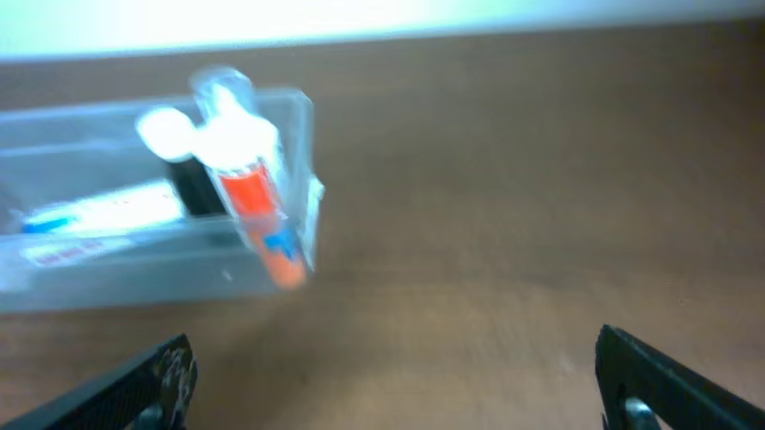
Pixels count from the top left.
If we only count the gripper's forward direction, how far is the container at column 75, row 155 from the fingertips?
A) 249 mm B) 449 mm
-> A
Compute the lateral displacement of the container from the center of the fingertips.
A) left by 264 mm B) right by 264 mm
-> A
